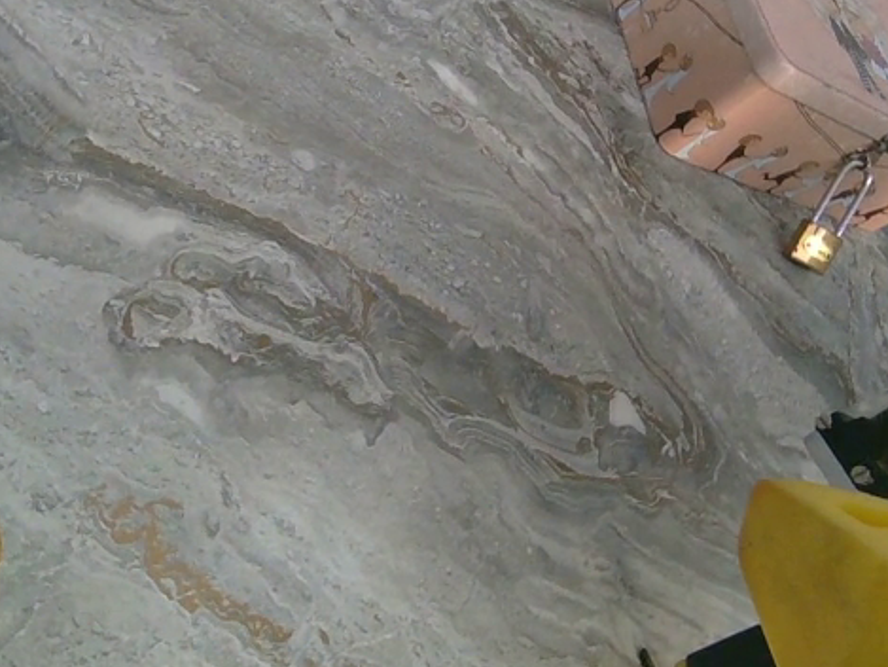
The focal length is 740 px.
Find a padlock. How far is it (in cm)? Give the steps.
Location: (818, 241)
Edge pixels: (803, 267), (861, 156)
Apparent size = sqrt((861 - 803)^2 + (267 - 156)^2) = 125 px
True size ≈ 7.7 cm
Depth = focal length * true size / apparent size = 740 * 7.7 / 125 = 45.6 cm
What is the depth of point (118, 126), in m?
0.259
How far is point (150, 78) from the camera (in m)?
0.275
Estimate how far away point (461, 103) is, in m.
0.363
